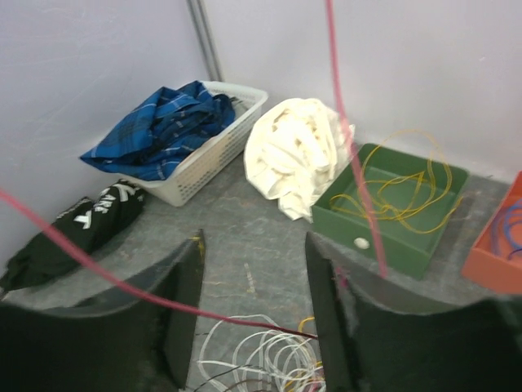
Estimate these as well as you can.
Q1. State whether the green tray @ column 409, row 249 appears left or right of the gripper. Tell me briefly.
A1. Hmm, right.

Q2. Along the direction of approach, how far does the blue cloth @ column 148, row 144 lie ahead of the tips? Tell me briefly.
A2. 334 millimeters.

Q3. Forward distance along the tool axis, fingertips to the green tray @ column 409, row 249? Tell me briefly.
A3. Around 142 millimeters forward.

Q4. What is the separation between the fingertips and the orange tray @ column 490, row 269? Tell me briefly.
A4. About 407 millimeters.

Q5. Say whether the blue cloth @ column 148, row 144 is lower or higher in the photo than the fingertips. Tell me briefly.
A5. The blue cloth @ column 148, row 144 is higher in the photo.

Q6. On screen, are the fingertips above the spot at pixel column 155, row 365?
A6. Yes.

